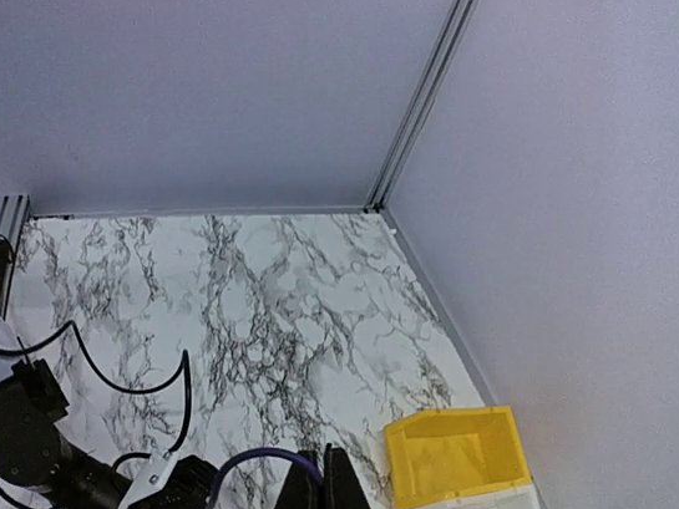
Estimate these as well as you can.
Say which is more distant from the camera: the spot at pixel [485, 421] or the spot at pixel [222, 237].
A) the spot at pixel [222, 237]
B) the spot at pixel [485, 421]
A

What depth does the camera see the spot at pixel [67, 295] at?
A) 54.9 in
B) 34.3 in
C) 21.4 in
C

Estimate depth: the spot at pixel [332, 90].
A) 28.8 in
B) 15.3 in
C) 8.2 in
A

So how far away from us is the spot at pixel [34, 230] in this picture?
A) 23.4 in
B) 13.6 in
A

Pick the farther one: the spot at pixel [259, 438] or the spot at pixel [500, 360].
A) the spot at pixel [259, 438]
B) the spot at pixel [500, 360]
B

Please estimate how far the spot at pixel [67, 295] lies from the spot at pixel [485, 421].
A) 117.5 in
B) 255.2 in
C) 54.1 in
D) 24.9 in
D

